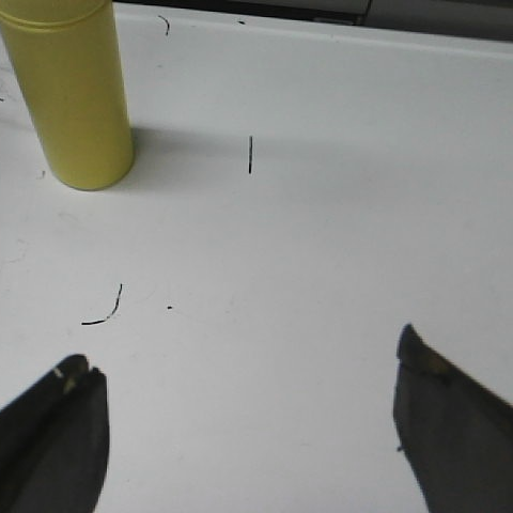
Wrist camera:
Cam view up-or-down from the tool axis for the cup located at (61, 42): up
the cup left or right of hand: left
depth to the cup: 27 centimetres
